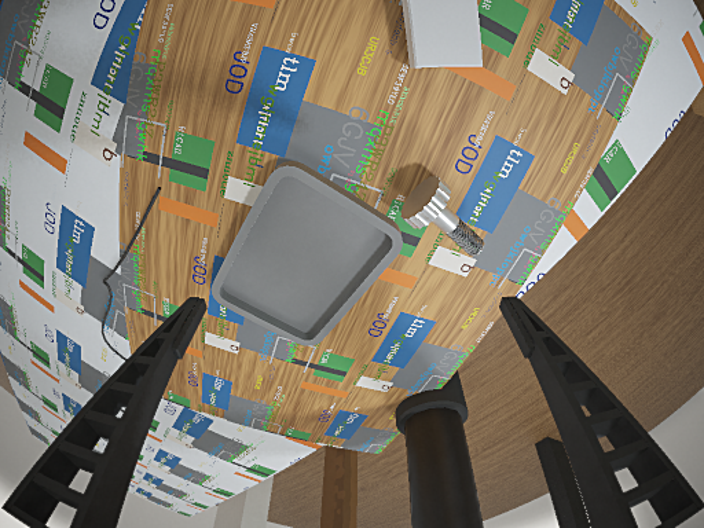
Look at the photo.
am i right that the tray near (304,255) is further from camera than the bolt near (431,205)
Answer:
Yes.
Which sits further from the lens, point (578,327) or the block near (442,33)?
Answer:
Point (578,327).
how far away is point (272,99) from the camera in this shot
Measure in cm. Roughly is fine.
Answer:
Around 21 cm.
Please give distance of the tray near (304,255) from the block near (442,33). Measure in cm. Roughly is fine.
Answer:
Around 19 cm.
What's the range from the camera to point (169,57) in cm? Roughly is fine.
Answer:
Around 19 cm.
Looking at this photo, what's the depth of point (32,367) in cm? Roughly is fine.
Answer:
Around 41 cm.
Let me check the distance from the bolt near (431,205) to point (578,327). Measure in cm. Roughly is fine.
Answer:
Around 184 cm.
